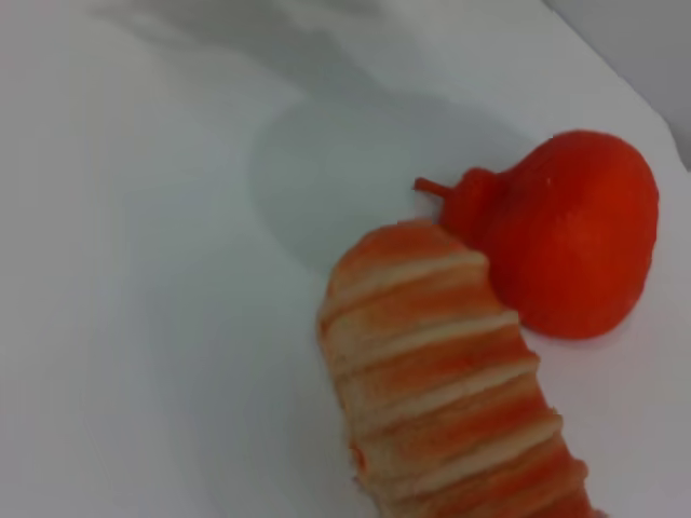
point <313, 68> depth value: 12.6 in
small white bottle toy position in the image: not in this picture
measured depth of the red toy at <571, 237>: 8.4 in
